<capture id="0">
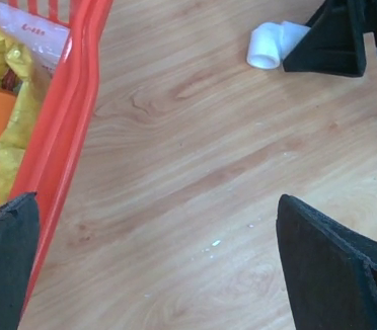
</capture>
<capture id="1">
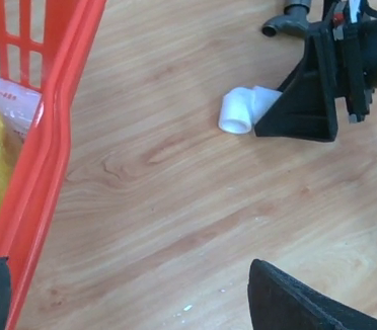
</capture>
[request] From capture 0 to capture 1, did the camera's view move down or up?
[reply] up
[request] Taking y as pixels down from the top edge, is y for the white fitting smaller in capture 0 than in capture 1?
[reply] yes
